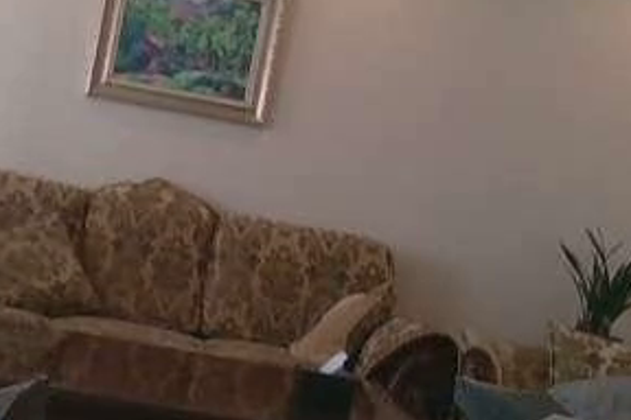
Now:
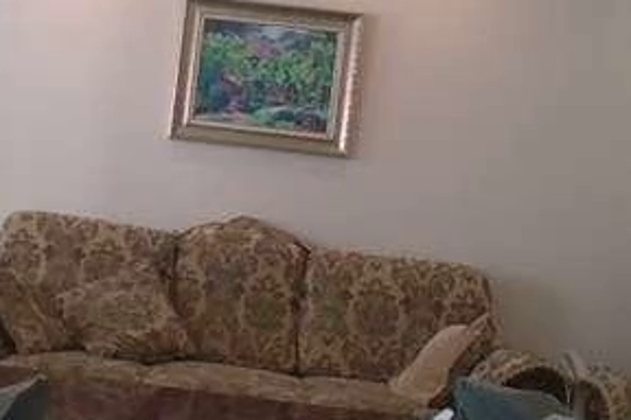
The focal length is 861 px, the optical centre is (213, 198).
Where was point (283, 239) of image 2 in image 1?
[194, 203]
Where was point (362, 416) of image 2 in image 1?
[262, 376]
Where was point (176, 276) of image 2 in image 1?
[85, 232]
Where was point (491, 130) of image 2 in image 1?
[404, 109]
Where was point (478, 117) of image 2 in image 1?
[393, 95]
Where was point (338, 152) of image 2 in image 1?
[254, 120]
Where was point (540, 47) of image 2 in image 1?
[455, 32]
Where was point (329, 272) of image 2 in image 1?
[238, 237]
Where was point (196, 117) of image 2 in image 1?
[114, 75]
